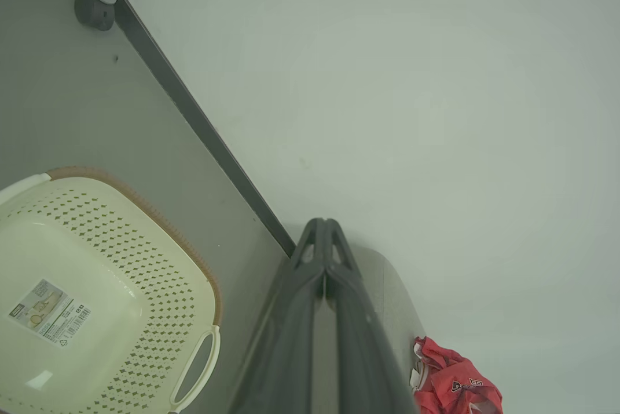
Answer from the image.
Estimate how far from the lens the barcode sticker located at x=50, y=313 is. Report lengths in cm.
36.6 cm.
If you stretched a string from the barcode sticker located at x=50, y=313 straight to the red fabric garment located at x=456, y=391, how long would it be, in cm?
Approximately 70.7 cm.
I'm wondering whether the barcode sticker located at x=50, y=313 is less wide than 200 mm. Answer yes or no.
Yes.
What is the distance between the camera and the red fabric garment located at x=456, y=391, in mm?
It's roughly 555 mm from the lens.
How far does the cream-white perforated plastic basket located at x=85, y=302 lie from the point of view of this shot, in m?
0.408 m from the camera.
